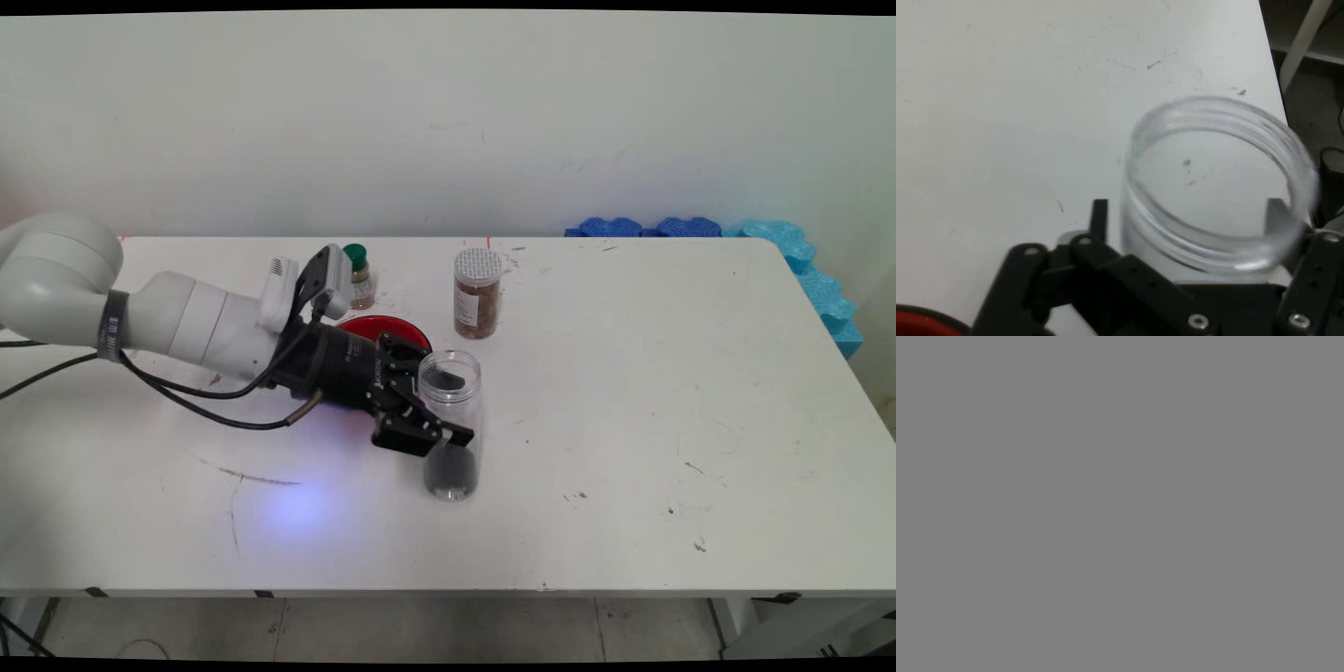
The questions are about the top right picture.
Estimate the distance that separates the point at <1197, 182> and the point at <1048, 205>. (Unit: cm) roughly 13.0 centimeters
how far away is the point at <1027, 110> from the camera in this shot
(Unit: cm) roughly 39.7 centimeters
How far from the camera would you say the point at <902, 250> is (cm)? roughly 29.7 centimeters
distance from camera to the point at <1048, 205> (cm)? roughly 33.5 centimeters
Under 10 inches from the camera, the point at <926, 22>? no
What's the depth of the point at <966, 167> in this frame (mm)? roughly 347 millimeters
